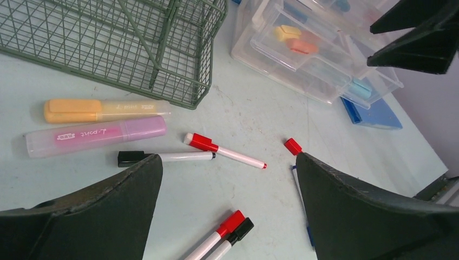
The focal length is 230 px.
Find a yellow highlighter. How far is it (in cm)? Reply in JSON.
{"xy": [64, 110], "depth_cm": 21.0}
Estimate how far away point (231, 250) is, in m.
0.238
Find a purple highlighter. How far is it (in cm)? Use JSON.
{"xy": [64, 140], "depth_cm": 20.1}
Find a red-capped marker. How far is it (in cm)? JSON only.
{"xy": [195, 140], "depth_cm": 26.7}
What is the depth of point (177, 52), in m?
0.341
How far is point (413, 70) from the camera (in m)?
0.275
